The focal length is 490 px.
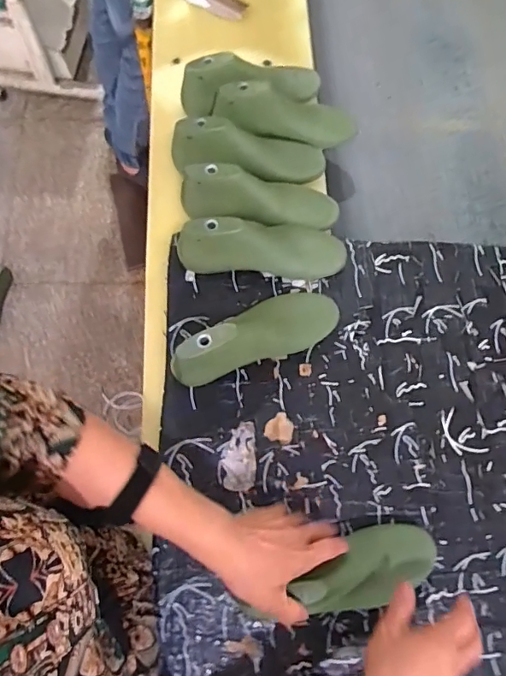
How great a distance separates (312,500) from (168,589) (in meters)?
0.190

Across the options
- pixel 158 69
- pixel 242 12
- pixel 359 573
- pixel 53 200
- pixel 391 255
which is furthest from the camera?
pixel 53 200

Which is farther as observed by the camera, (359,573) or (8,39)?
(8,39)

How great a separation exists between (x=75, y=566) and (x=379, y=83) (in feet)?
3.012

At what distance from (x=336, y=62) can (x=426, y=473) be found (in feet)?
2.459

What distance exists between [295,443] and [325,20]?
32.69 inches

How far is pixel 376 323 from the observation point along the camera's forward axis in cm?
67.3

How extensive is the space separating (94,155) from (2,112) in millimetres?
317

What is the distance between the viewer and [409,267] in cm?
70.3

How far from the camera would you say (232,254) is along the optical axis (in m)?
0.624

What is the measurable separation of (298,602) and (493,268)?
534mm

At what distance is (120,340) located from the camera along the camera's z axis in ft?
4.735

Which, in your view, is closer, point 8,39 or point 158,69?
point 158,69

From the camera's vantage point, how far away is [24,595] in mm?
264

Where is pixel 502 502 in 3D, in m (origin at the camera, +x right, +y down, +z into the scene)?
(0.309, 0.204, 0.607)

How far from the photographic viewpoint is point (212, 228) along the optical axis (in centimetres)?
60.2

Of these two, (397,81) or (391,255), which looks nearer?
(391,255)

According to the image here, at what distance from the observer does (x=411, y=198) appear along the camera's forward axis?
824 mm

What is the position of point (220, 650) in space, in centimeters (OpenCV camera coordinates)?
(-3.5, 33.7, 52.8)

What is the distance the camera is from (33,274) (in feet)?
4.698

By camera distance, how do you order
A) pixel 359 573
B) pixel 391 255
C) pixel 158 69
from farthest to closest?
1. pixel 158 69
2. pixel 391 255
3. pixel 359 573

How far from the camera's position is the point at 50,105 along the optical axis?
5.297 feet

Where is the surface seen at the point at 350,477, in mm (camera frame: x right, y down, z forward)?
(120, 172, 602)
